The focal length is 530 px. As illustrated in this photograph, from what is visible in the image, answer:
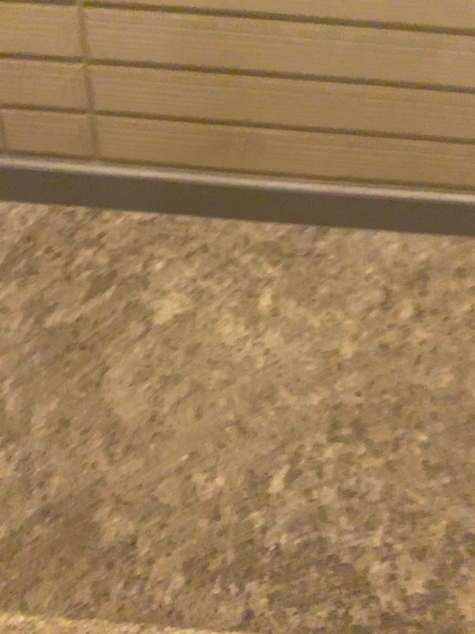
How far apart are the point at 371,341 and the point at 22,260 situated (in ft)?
6.93

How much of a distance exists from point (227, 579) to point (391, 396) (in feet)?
3.80

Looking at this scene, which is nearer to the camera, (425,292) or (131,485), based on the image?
(131,485)

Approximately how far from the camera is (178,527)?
190 centimetres

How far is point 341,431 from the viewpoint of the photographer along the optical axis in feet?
7.54

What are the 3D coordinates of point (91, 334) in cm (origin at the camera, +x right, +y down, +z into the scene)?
(-75, 12, 270)

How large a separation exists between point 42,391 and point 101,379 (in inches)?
10.4

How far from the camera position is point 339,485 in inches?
81.7

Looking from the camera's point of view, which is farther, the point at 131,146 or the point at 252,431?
the point at 131,146

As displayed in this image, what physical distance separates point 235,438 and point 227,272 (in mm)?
1268

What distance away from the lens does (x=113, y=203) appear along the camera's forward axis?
3670mm

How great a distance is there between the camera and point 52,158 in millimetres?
3514

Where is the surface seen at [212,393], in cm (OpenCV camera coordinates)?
(-11, 39, 243)

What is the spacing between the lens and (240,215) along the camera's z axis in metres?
3.68

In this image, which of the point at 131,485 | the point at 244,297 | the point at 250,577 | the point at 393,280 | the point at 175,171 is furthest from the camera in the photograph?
the point at 175,171

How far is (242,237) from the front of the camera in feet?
11.7

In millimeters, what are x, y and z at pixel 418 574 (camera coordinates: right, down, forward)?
(627, 912, 1816)

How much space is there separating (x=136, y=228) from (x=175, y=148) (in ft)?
1.93

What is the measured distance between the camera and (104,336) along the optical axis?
2.70 meters

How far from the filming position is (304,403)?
95.0 inches

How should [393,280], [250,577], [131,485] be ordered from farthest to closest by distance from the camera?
1. [393,280]
2. [131,485]
3. [250,577]

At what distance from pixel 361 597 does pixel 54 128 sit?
314cm
